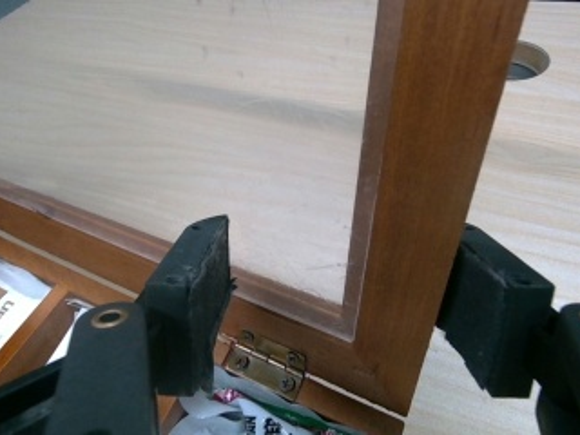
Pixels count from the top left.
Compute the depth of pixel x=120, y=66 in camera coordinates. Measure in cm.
about 35.1 cm
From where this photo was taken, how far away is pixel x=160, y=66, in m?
about 0.339 m
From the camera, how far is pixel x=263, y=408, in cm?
about 11.7 cm
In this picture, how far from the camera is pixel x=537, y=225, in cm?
about 19.1 cm
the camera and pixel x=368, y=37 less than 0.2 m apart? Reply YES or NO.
NO
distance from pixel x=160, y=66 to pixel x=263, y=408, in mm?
about 308 mm
